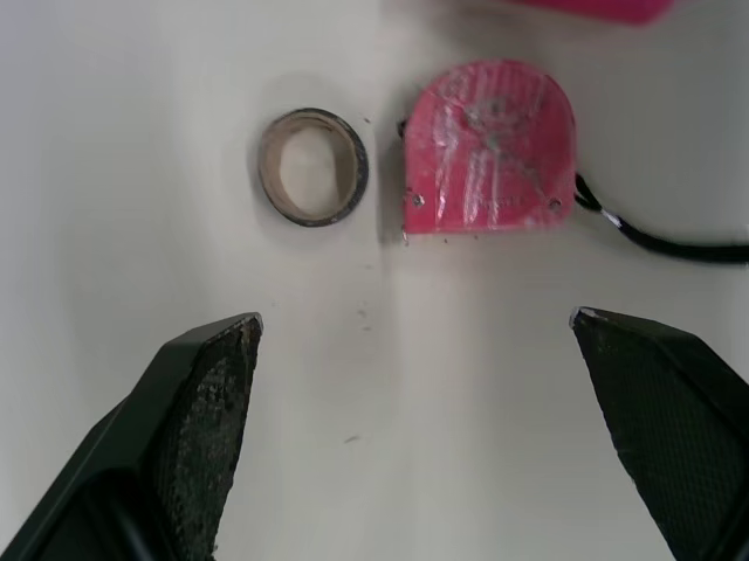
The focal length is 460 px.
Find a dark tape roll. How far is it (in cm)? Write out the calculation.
Position in the image: (308, 117)
Edge pixels: (313, 109), (313, 226)
Apparent size = 226 - 109 = 117 px
Actual size ≈ 4.1 cm
Depth = focal length × actual size / apparent size = 460 × 4.1 / 117 = 16.1 cm
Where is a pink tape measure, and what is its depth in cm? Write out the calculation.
Position in the image: (489, 129)
Edge pixels: (405, 147), (575, 147)
Apparent size = 575 - 405 = 170 px
Actual size ≈ 5.5 cm
Depth = focal length × actual size / apparent size = 460 × 5.5 / 170 = 14.9 cm
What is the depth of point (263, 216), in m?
0.17
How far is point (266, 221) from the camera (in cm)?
17.0
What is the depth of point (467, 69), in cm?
14.7
